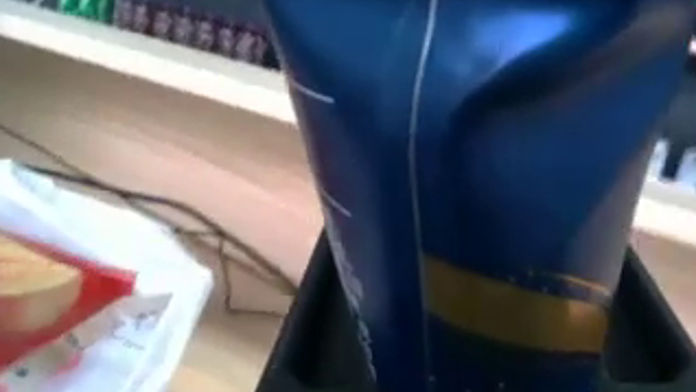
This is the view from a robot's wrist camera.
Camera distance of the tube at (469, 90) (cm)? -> about 5.0 cm
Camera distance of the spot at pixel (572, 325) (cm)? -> about 6.3 cm
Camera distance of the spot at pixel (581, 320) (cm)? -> about 6.4 cm
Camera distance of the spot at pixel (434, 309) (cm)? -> about 6.2 cm
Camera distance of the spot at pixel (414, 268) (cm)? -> about 6.0 cm
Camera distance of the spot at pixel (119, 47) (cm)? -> about 58.0 cm
